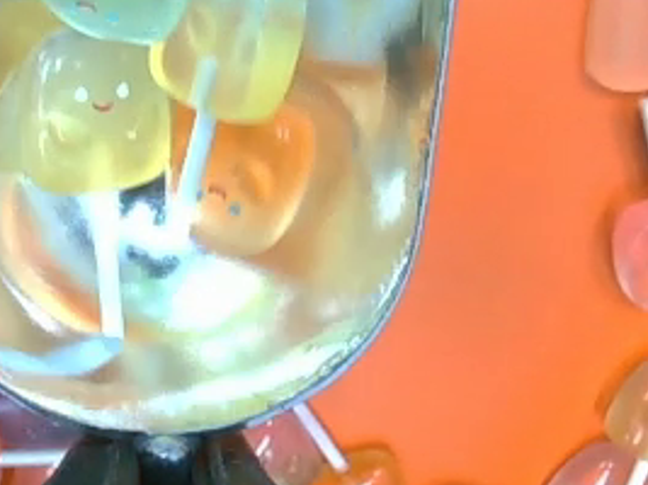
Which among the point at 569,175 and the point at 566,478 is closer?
the point at 569,175

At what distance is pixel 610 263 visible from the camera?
188mm

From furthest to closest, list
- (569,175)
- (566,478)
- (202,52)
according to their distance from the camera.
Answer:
1. (566,478)
2. (569,175)
3. (202,52)

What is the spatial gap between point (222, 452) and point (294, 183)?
0.035 meters

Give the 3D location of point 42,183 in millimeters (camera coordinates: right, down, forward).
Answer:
(-30, -6, 98)

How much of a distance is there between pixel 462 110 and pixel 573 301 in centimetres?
4.4

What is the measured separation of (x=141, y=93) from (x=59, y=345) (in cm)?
3.0

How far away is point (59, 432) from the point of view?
0.183 m

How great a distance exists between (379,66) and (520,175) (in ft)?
0.272

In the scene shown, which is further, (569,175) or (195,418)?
(569,175)

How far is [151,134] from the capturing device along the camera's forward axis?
9.9 cm

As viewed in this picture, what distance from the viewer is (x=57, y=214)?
100mm

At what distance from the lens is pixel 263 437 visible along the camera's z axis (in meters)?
0.193

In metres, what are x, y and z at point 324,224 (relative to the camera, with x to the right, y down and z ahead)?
(0.000, -0.002, 0.108)

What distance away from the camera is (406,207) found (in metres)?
0.108

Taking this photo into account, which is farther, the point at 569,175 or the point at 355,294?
the point at 569,175

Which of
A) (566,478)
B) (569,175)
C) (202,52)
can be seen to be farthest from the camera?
(566,478)

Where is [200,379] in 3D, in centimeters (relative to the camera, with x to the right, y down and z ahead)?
(-1.5, 1.6, 11.0)

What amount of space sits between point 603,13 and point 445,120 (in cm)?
3.0

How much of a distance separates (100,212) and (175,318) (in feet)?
0.050

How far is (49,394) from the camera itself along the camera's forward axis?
108 mm

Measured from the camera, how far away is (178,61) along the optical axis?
3.85 inches

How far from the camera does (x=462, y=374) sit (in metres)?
0.193
